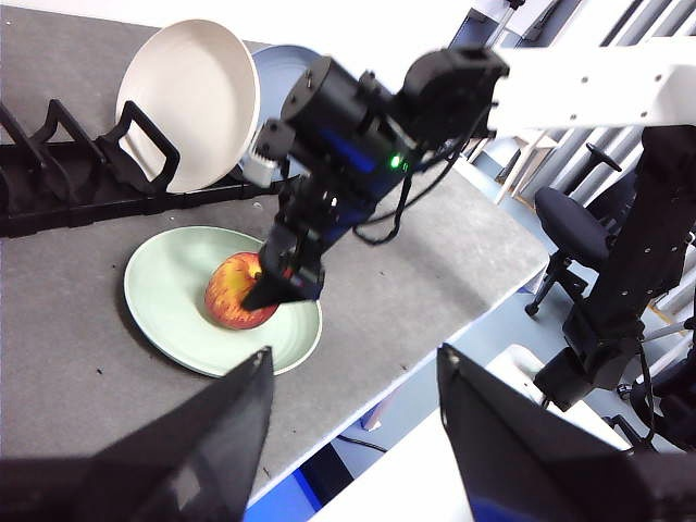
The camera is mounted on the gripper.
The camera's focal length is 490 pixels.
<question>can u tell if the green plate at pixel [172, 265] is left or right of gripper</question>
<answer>Left</answer>
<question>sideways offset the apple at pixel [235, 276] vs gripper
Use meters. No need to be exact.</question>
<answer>0.11 m left</answer>
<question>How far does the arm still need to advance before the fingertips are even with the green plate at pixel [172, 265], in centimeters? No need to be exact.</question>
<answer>~36 cm</answer>
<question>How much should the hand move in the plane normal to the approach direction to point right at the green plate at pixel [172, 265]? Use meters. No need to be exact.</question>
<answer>0.19 m left, then 0.11 m down</answer>
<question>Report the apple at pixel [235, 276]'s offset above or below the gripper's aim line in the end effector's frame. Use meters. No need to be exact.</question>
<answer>0.10 m down</answer>
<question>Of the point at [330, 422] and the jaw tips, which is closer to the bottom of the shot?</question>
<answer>The point at [330, 422]</answer>
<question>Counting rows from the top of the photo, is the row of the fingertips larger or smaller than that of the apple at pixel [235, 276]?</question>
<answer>Larger</answer>
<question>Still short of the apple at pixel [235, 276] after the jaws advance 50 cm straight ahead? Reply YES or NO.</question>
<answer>NO</answer>
